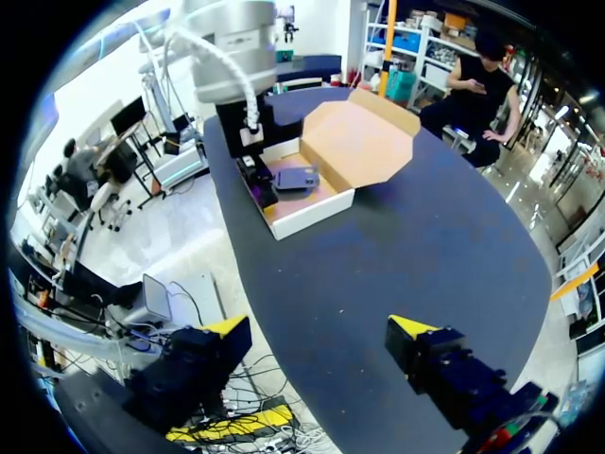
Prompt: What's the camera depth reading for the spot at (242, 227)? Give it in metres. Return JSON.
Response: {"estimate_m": 0.318}

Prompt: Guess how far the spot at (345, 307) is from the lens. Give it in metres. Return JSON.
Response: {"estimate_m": 0.252}

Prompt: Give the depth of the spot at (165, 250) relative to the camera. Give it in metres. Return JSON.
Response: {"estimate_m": 1.148}

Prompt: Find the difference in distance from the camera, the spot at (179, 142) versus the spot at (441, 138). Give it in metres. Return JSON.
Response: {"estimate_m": 0.166}

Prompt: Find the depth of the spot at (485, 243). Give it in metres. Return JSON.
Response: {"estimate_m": 0.306}

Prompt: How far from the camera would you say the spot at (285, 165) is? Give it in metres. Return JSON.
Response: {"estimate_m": 0.394}

